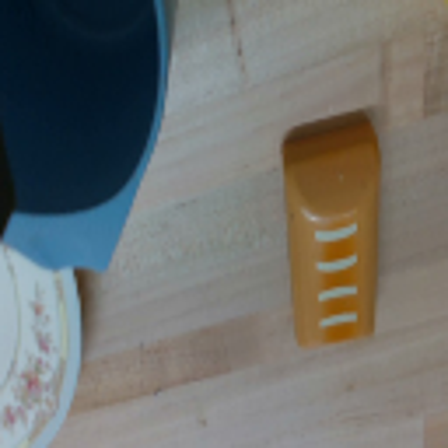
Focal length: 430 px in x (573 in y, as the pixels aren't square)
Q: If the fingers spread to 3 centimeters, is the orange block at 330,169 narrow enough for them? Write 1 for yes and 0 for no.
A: 0
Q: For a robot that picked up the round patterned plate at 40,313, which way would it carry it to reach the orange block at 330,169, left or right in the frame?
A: right
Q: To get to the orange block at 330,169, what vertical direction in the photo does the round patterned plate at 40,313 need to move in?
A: up
